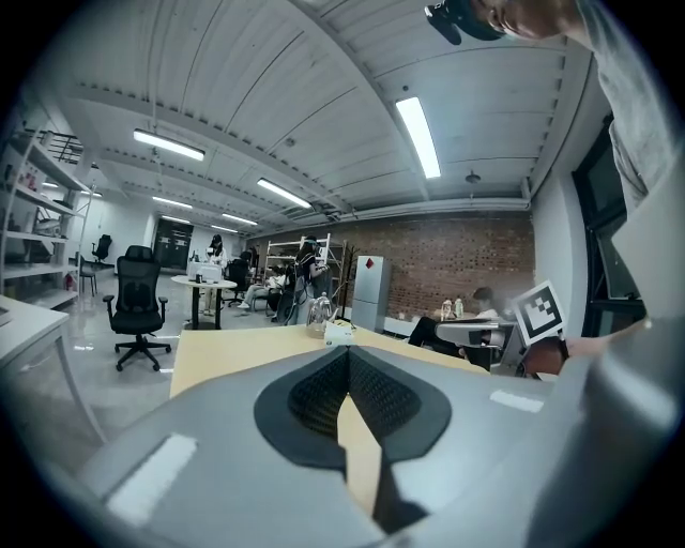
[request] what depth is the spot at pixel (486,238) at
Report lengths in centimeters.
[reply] 224.4 cm
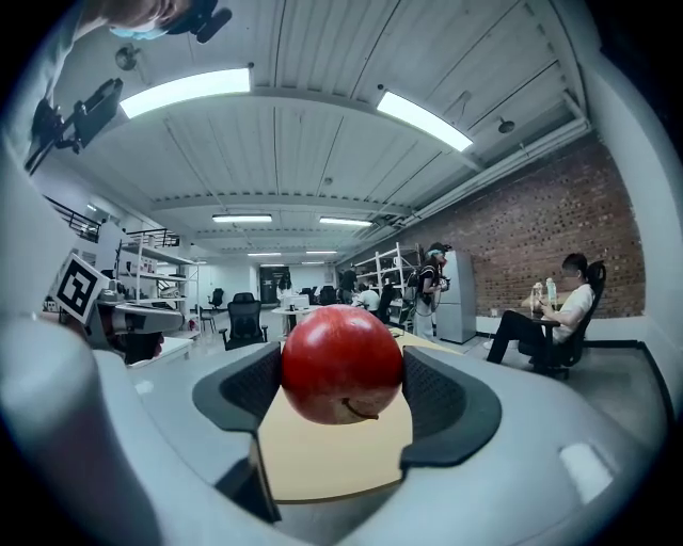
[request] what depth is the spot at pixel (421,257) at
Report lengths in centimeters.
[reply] 353.4 cm
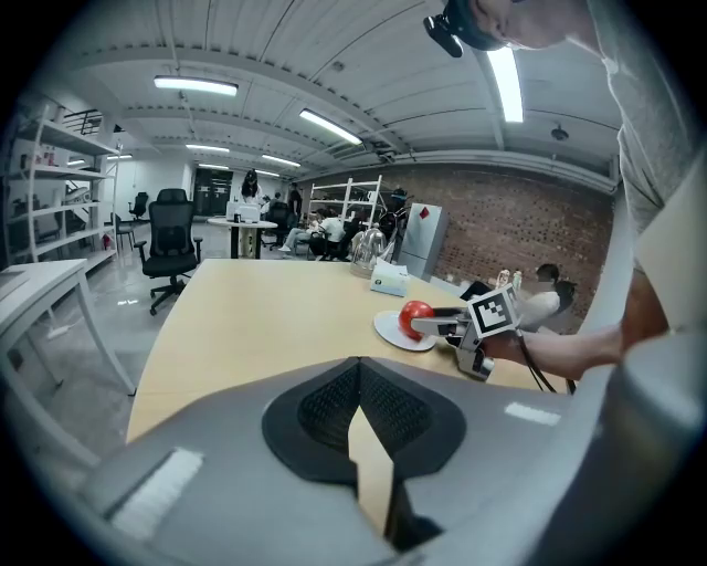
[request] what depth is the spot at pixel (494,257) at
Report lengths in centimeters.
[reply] 215.7 cm
